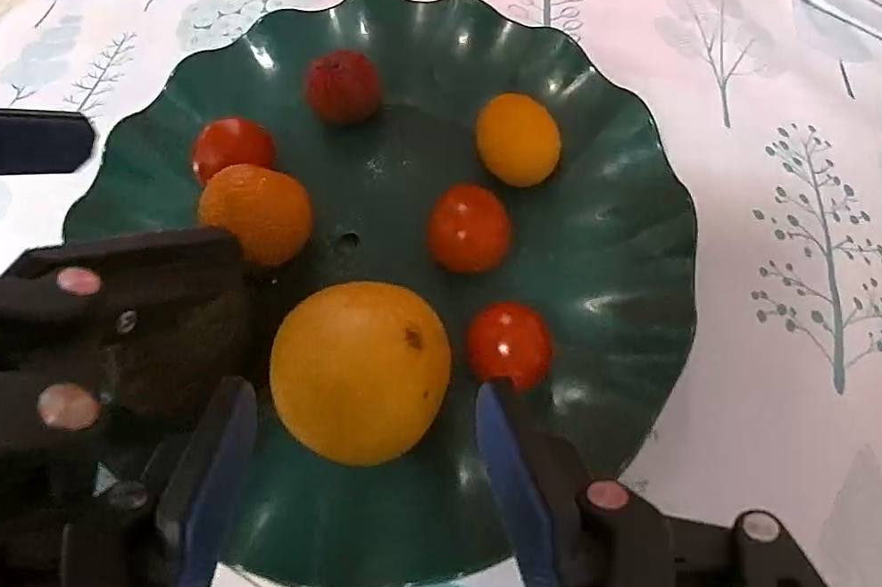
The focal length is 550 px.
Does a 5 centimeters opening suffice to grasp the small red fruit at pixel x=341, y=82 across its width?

yes

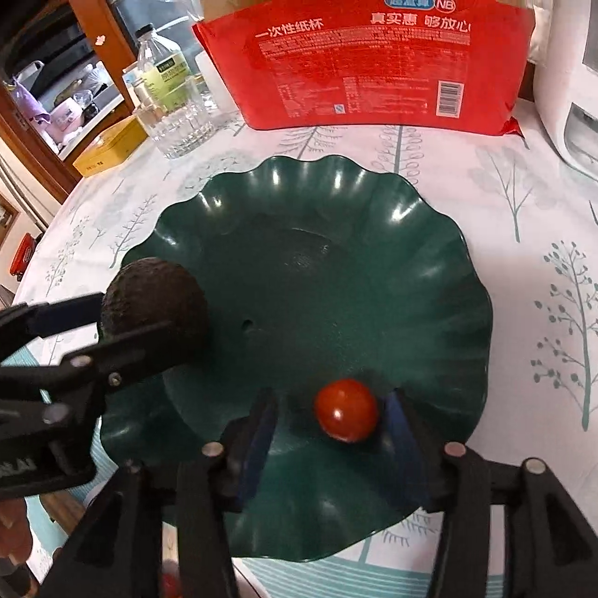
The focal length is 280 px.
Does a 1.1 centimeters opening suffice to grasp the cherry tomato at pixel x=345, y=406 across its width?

no

